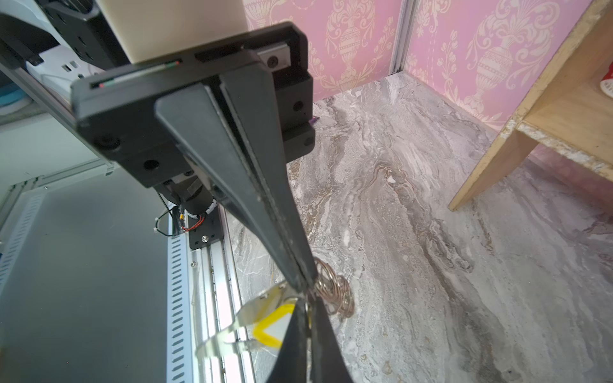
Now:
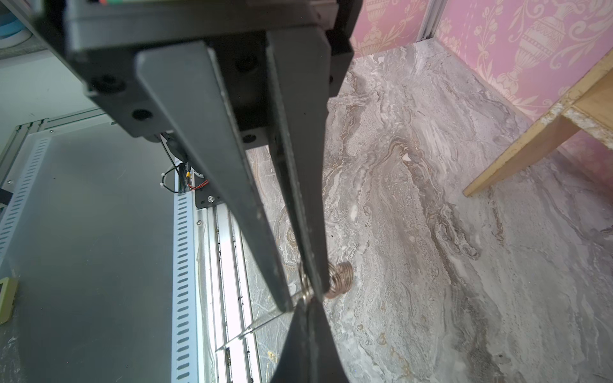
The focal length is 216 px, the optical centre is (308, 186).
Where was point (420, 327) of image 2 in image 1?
[424, 350]
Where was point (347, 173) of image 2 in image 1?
[336, 199]
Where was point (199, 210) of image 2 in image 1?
[193, 251]
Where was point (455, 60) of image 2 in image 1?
[425, 88]
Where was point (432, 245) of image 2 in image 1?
[426, 262]
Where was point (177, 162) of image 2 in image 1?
[171, 205]
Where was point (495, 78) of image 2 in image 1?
[463, 101]
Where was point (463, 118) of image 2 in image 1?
[439, 139]
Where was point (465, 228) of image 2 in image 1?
[455, 242]
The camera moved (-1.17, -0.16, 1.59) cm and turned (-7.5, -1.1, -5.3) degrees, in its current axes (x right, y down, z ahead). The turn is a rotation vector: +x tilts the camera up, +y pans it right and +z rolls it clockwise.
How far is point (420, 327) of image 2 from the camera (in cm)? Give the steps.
Same point in image 1: (424, 350)
Lens distortion: small, but non-square pixels can throw off triangulation
Depth by eye ≈ 33.4 cm
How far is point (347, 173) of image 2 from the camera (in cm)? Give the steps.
Same point in image 1: (336, 199)
Lens distortion: small
Corrected for the turn = (336, 199) rotated by (7.5, 1.1, 5.3) degrees = (340, 173)
Parallax in x = 340 - 347 = -7 px, too small to triangulate
Depth by eye ≈ 47.8 cm
